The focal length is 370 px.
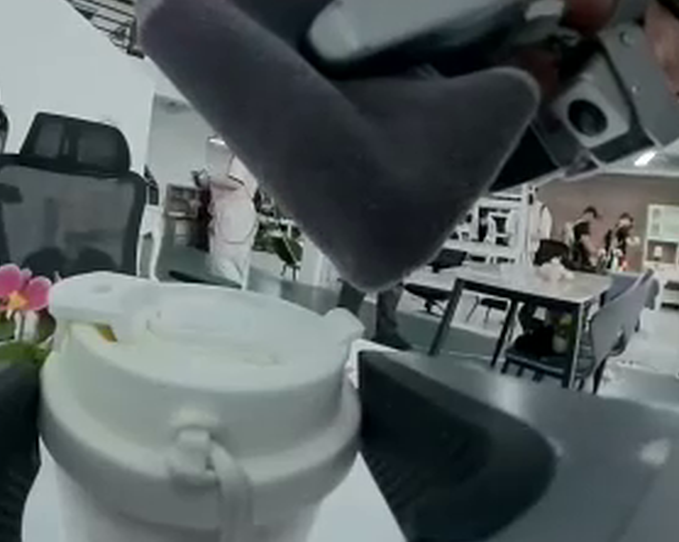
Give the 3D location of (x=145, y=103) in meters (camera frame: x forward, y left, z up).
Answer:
(2.988, 1.836, 1.625)

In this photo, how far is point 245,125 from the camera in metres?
0.106

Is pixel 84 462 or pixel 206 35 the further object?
pixel 206 35

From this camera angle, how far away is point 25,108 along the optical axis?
6.496ft

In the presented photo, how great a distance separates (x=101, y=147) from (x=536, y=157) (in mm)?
1139

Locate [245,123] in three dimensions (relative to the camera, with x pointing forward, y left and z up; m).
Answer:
(0.106, 0.028, 0.046)

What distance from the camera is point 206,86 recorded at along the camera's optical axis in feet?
0.334

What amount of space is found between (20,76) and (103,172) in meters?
2.268

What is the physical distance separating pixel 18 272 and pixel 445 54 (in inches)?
12.15

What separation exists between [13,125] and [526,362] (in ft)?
11.980

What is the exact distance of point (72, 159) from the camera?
0.855 metres

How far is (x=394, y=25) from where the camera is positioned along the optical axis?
0.107 m

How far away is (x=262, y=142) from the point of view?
10.8 cm

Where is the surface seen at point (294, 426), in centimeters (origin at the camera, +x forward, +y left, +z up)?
(7.1, 0.7, -3.0)

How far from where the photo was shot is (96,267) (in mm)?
932

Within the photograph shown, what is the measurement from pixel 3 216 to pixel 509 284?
1.990 m

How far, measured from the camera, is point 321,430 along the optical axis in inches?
3.06

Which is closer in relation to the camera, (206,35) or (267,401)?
(267,401)

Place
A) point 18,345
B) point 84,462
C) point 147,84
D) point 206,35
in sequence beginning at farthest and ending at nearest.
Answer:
point 147,84, point 18,345, point 206,35, point 84,462

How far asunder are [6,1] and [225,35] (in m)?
3.462

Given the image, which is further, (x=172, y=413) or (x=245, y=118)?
(x=245, y=118)

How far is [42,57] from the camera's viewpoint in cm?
197.4

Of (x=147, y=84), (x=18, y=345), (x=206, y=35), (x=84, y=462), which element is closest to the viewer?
(x=84, y=462)
